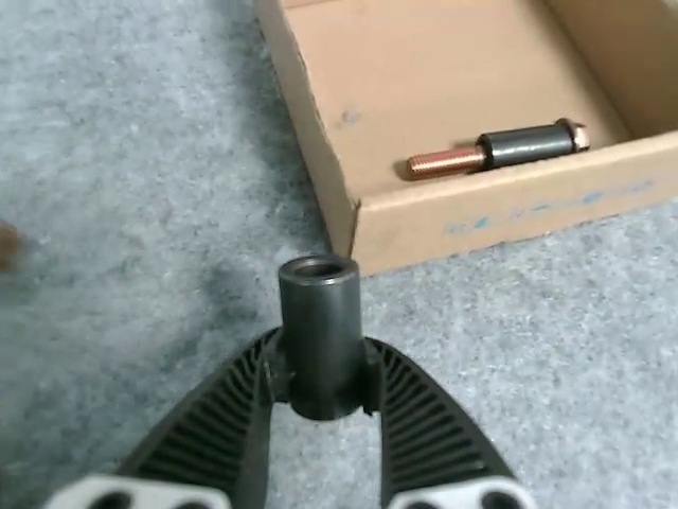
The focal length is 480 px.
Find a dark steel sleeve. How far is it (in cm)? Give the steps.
Location: (321, 341)
Edges: (315, 256), (329, 419)
Apparent span = sqrt((329 - 315)^2 + (419 - 256)^2) = 164 px
Actual span ≈ 3.8 cm
Depth = focal length * actual span / apparent span = 480 * 3.8 / 164 = 11.1 cm
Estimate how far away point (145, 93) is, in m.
0.201
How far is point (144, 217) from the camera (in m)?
0.173
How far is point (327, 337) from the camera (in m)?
0.106
